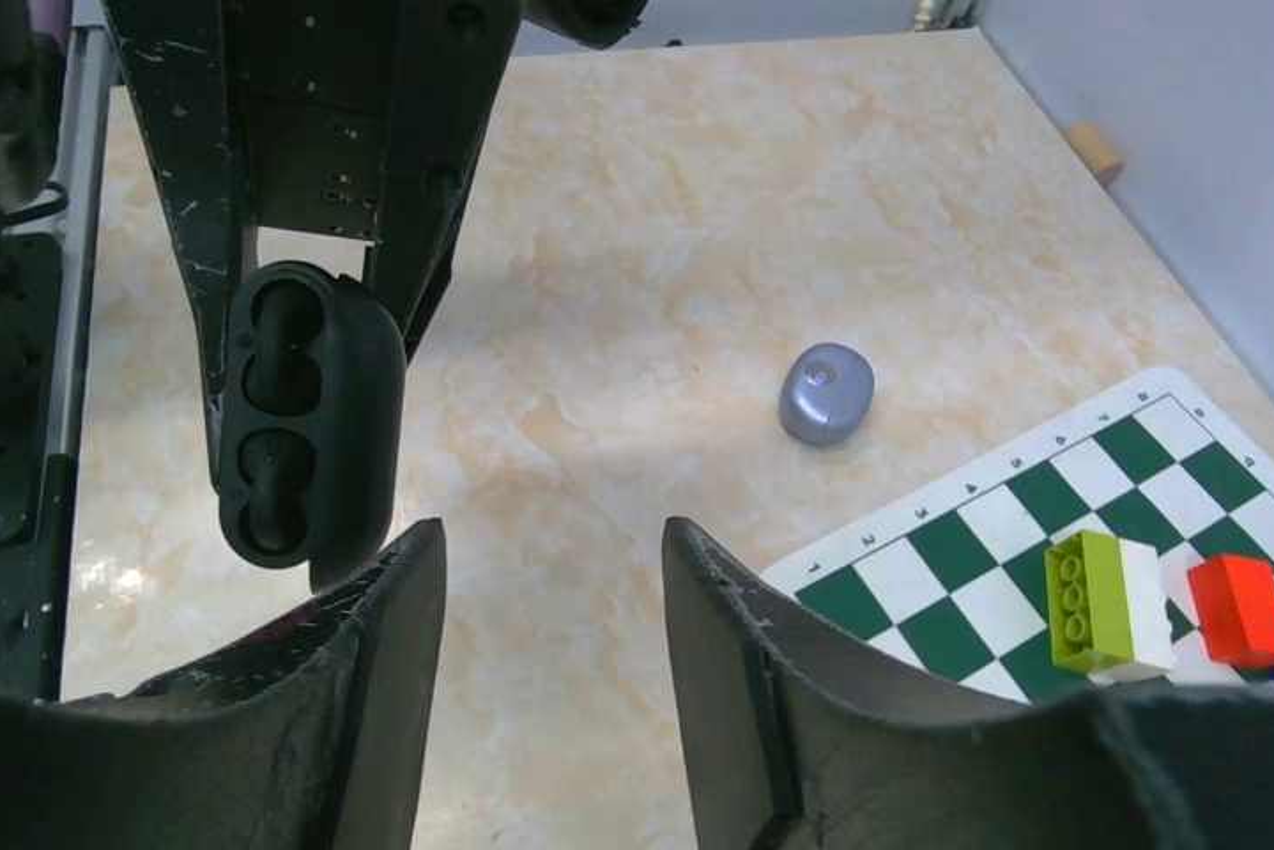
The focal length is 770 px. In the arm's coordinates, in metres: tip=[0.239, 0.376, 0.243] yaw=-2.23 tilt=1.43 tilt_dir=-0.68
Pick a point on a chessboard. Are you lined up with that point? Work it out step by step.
Chessboard: at (1140, 468)
Going straight down, the gripper lands at: (503, 748)
Gap right in the image ~ 0.366 m
Gap up in the image ~ 0.156 m
Image right, in the arm's axes = (cos(yaw), sin(yaw)) = (cos(-2.23), sin(-2.23)) = (-0.612, -0.790)
Image up, in the arm's axes = (-sin(yaw), cos(yaw)) = (0.790, -0.612)
Move = gap right * image right + gap up * image up = 0.366 * (-0.612, -0.790) + 0.156 * (0.790, -0.612) = (-0.101, -0.385) m
Target = tip + move = (0.239, 0.376) + (-0.101, -0.385) = (0.138, -0.009) m
Distance to move = sqrt((-0.101)**2 + (-0.385)**2) = 0.398 m
Lined up (within 0.02 m)? 0.398 >= 0.02, so no
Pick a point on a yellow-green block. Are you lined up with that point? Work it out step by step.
Yellow-green block: at (1083, 562)
Going straight down, the gripper lands at: (503, 748)
Gap right in the image ~ 0.282 m
Gap up in the image ~ 0.083 m
Image right, in the arm's axes = (cos(yaw), sin(yaw)) = (cos(-2.23), sin(-2.23)) = (-0.612, -0.790)
Image up, in the arm's axes = (-sin(yaw), cos(yaw)) = (0.790, -0.612)
Move = gap right * image right + gap up * image up = 0.282 * (-0.612, -0.790) + 0.083 * (0.790, -0.612) = (-0.107, -0.274) m
Target = tip + move = (0.239, 0.376) + (-0.107, -0.274) = (0.132, 0.102) m
Distance to move = sqrt((-0.107)**2 + (-0.274)**2) = 0.294 m
Lined up (within 0.02 m)? 0.294 >= 0.02, so no
